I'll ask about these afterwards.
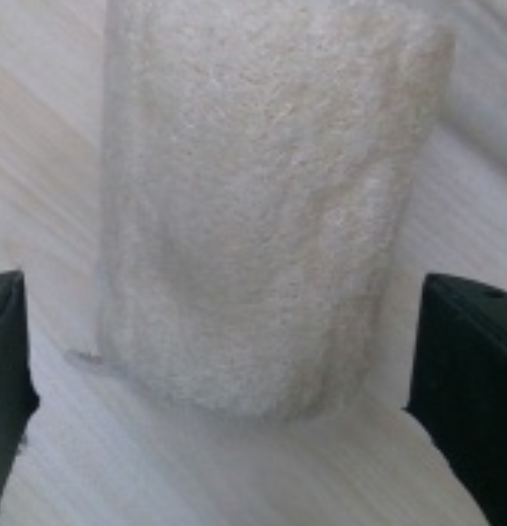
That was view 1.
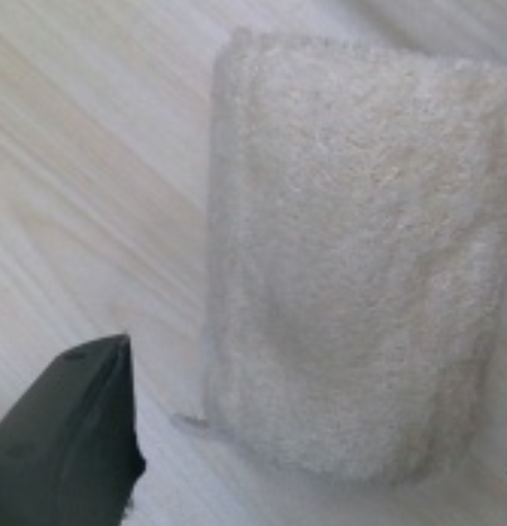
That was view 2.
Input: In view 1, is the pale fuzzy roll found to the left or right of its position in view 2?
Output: Left
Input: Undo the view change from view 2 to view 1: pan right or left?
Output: Left
